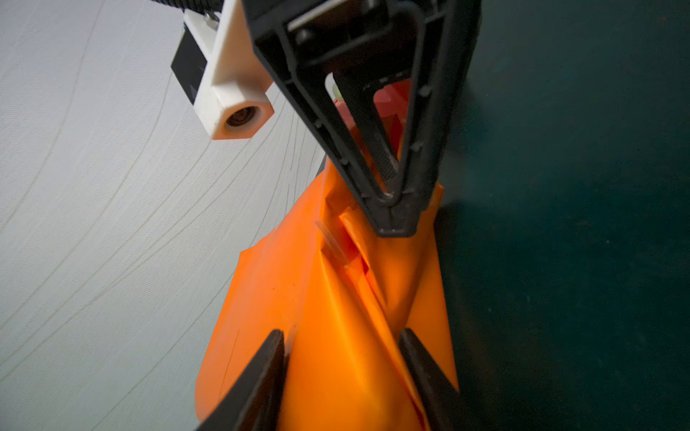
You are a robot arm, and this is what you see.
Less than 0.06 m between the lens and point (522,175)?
nope
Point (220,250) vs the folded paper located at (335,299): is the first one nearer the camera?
nope
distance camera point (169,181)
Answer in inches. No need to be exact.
approx. 18 in
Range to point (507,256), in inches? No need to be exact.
approx. 5 in
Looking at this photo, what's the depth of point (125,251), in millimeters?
approx. 409 mm
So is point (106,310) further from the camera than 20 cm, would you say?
yep
